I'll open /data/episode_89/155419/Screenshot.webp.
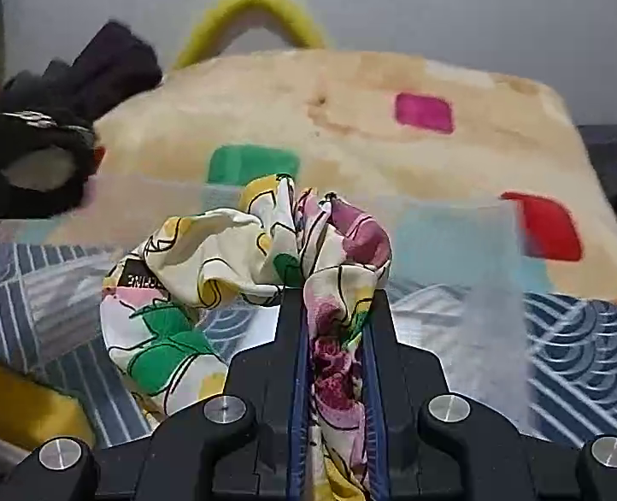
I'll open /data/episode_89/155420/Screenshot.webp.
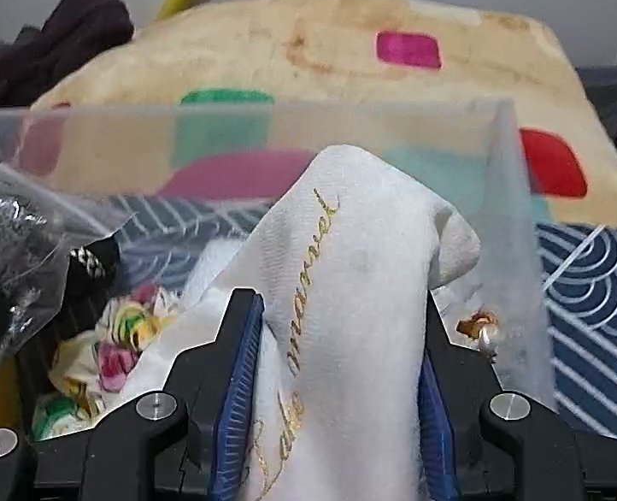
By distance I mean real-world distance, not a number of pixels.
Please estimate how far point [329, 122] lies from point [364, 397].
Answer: 5.1 inches or so.
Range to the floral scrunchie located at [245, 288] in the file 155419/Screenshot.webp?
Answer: Approximately 5.1 inches.
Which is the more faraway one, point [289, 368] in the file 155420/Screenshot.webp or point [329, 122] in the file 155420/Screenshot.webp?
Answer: That's point [329, 122] in the file 155420/Screenshot.webp.
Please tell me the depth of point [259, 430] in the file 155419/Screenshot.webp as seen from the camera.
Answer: It's about 3.2 inches away.
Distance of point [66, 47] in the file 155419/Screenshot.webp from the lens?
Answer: It's roughly 60.8 inches from the lens.
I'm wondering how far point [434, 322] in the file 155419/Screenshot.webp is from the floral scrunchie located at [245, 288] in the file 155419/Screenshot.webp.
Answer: That's roughly 6.5 inches.
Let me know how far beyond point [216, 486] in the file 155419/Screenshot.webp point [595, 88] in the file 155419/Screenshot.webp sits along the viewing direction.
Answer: It's 54.9 inches deeper.
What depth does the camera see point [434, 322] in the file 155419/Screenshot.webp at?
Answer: 10.7 inches.
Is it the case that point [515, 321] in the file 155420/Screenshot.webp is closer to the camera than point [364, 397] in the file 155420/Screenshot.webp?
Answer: no
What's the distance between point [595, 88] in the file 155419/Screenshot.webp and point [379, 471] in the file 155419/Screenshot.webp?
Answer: Just about 68.7 inches.
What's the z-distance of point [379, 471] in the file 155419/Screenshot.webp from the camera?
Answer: Point [379, 471] in the file 155419/Screenshot.webp sits about 3.1 inches away.
